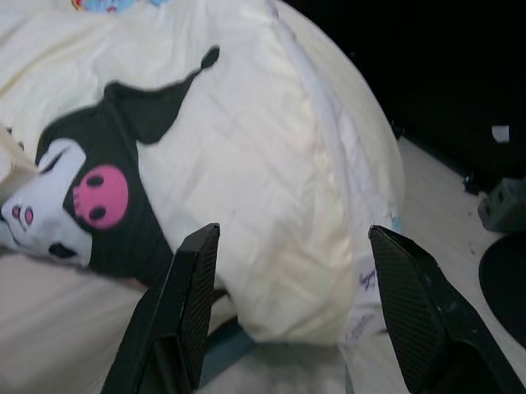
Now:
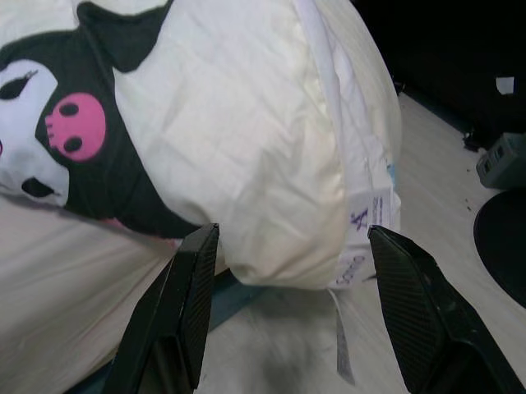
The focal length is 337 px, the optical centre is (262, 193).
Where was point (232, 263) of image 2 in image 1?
[245, 324]
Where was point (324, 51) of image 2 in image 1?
[330, 125]
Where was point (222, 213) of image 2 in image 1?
[237, 278]
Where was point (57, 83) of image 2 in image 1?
[85, 157]
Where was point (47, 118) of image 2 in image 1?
[75, 189]
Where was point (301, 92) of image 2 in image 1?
[310, 164]
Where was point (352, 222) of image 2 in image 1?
[360, 282]
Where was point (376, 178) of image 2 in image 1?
hidden
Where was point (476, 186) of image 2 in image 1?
[478, 230]
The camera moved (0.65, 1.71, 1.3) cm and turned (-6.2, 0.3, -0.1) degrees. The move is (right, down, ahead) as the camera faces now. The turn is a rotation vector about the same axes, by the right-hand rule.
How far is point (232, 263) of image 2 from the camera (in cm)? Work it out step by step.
Match in image 1: (245, 324)
Lens distortion: small
With the camera's turn undone = (245, 324) rotated by (6.2, -0.3, 0.1) degrees = (244, 284)
Shift in y = 284 - 263 = 21 px
Pixels from centre = 284 - 193 = 91 px
Depth = (focal length · move down - pixels from centre · move ahead) / shift = (337 · 1.71 - 91 · 1.3) / 21 = (576.27 - 118.3) / 21 = 457.97 / 21 = 21.8 cm
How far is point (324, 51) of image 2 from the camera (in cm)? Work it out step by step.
Match in image 1: (330, 125)
Lens distortion: small
With the camera's turn undone = (330, 125) rotated by (6.2, -0.3, 0.1) degrees = (330, 86)
Shift in y = 86 - 51 = 35 px
Pixels from centre = 86 - 193 = -107 px
Depth = (focal length · move down - pixels from centre · move ahead) / shift = (337 · 1.71 - (-107) · 1.3) / 35 = (576.27 - (-139.1)) / 35 = 715.37 / 35 = 20.4 cm
